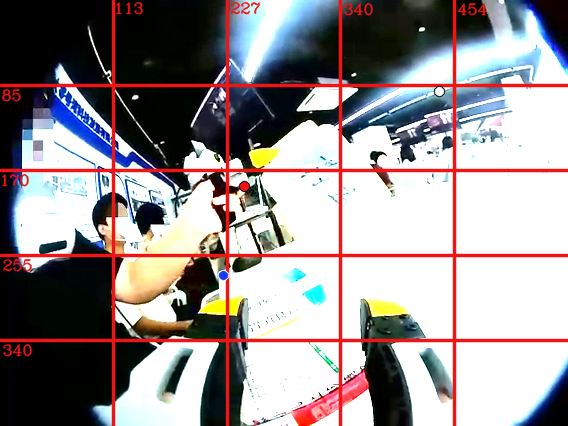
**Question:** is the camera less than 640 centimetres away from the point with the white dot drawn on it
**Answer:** yes

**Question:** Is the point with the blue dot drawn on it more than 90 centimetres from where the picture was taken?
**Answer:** no

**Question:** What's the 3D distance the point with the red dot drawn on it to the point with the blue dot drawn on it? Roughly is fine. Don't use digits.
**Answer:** thirty-two centimetres

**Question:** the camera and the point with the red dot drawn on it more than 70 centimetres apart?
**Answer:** no

